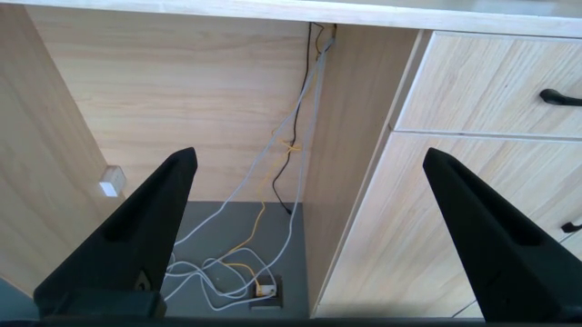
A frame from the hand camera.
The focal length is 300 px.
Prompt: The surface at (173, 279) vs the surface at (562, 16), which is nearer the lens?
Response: The surface at (562, 16).

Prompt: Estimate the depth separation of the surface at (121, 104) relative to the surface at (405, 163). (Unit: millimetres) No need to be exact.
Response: About 509 mm.

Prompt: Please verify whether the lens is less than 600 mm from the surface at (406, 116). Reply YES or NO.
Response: YES.

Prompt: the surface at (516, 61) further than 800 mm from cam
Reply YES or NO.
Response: NO.

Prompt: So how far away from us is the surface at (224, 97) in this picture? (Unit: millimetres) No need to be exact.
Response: About 934 mm.

